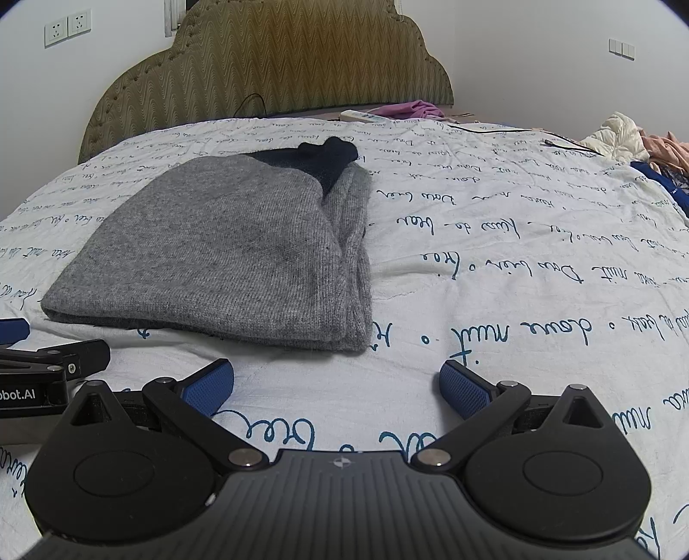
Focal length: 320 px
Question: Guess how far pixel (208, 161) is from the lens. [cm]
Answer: 30.3

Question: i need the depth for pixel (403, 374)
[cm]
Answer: 13.8

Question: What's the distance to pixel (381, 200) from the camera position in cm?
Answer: 28.7

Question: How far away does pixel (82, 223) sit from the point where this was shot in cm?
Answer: 26.8

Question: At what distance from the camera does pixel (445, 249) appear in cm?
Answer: 22.0

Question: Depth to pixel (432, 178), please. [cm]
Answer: 34.8

